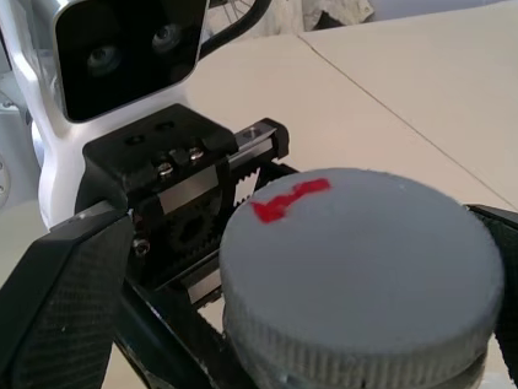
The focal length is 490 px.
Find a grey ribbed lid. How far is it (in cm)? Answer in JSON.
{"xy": [362, 281], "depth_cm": 7.4}
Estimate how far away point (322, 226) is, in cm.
8.6
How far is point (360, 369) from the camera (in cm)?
6.7
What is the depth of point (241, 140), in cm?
14.3
